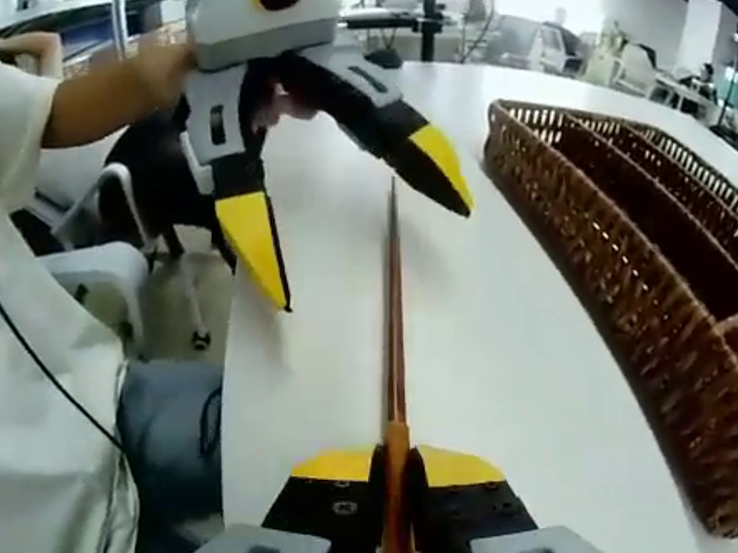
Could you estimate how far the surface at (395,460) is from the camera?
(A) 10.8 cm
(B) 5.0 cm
A
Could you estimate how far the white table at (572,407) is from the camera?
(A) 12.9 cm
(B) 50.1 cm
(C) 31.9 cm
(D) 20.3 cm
A
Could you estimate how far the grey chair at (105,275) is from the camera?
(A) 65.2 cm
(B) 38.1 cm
B
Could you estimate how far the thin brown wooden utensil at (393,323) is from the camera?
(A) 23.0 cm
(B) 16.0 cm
B
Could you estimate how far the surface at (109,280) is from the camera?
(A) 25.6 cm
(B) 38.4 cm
B
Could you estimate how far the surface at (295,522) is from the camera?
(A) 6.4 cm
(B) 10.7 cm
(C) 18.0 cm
A
